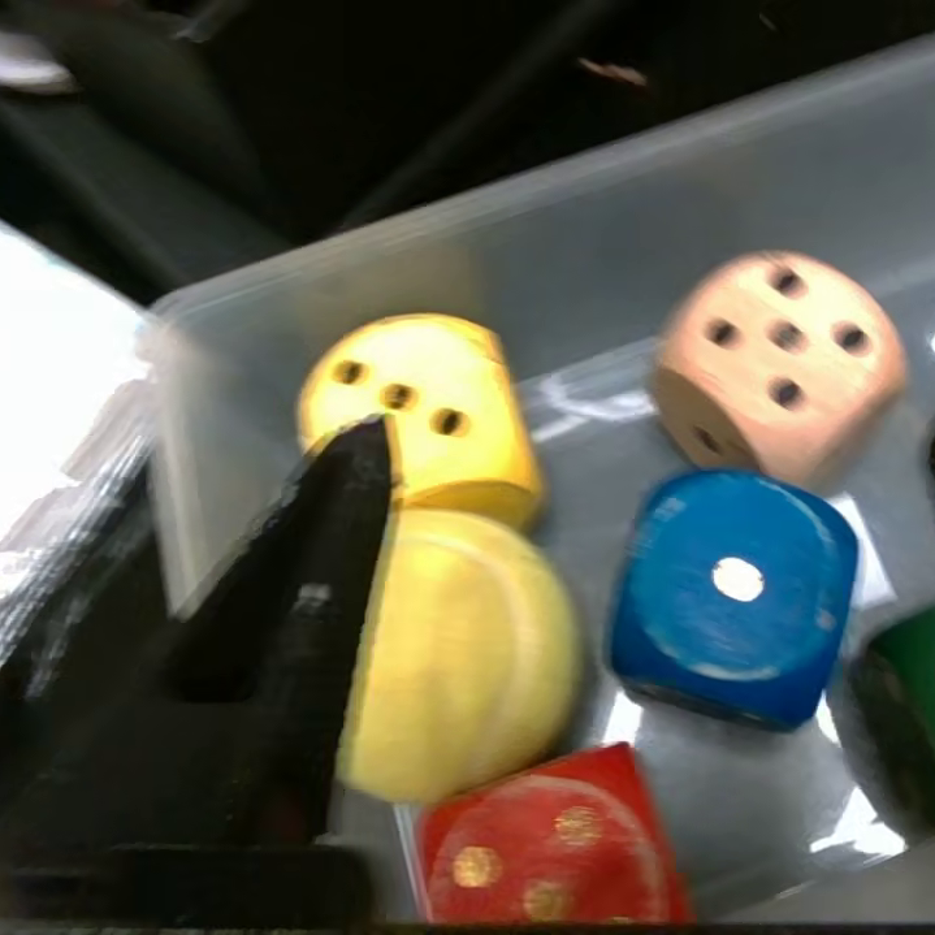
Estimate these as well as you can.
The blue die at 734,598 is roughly 51mm across.
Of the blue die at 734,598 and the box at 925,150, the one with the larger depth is the box.
